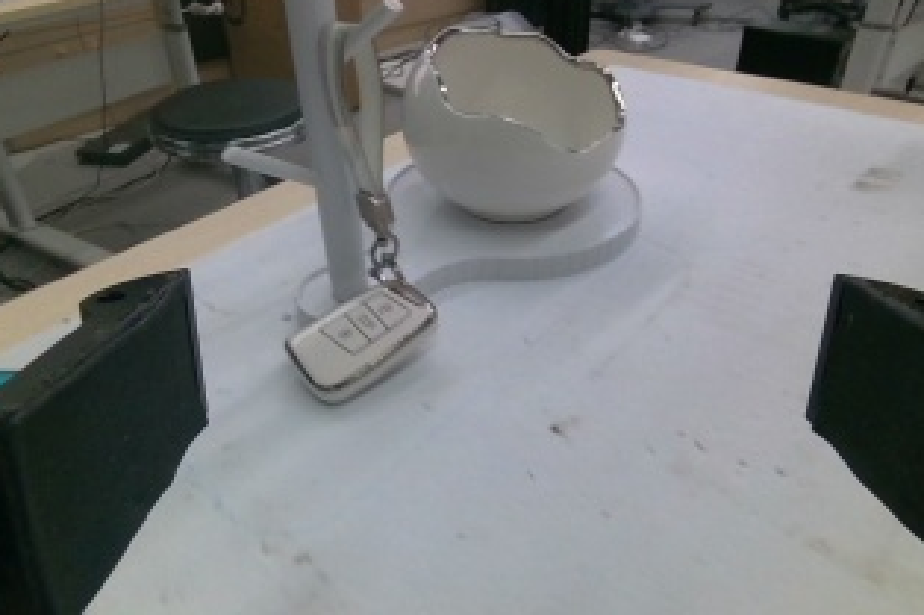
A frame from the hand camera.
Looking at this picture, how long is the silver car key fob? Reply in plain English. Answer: The actual length of the silver car key fob is close to 6.8 cm.
